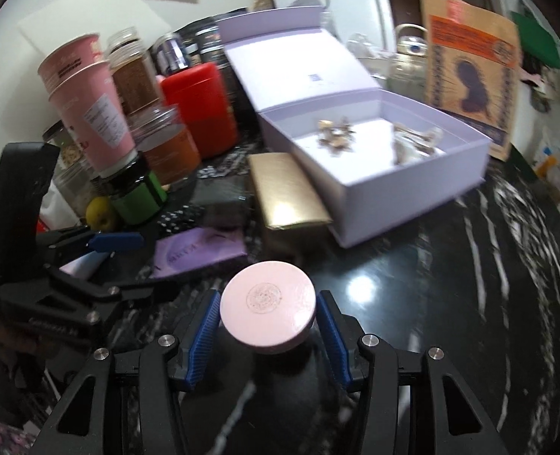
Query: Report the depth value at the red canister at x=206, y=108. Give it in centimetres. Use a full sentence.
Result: In camera coordinates, the red canister at x=206, y=108 has a depth of 30.3cm.
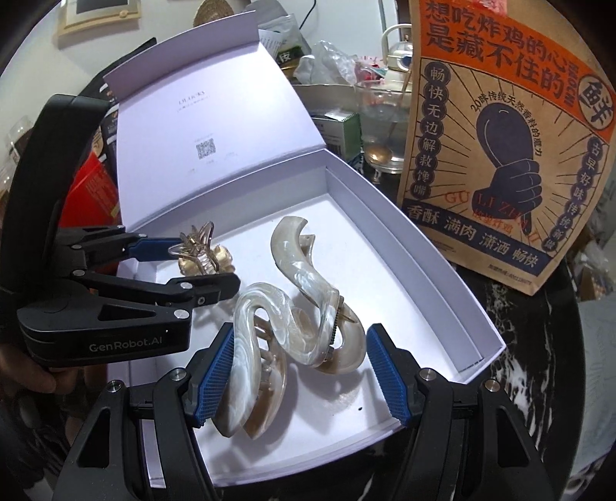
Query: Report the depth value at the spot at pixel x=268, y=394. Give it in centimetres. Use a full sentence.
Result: In camera coordinates, the spot at pixel x=268, y=394 has a depth of 10.4cm.
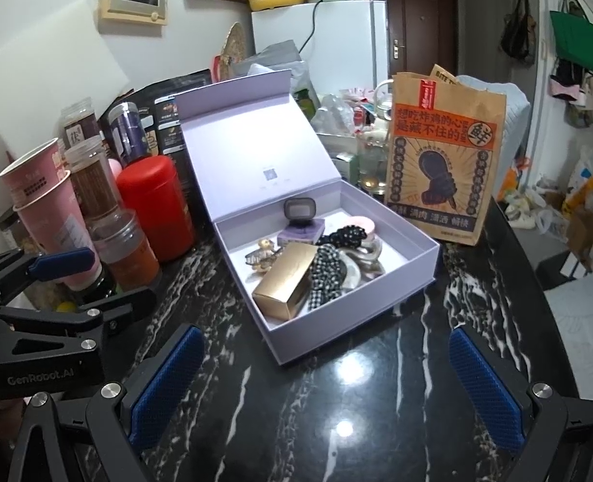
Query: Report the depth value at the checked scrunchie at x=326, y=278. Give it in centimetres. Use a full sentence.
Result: In camera coordinates, the checked scrunchie at x=326, y=278 has a depth of 34.4cm.
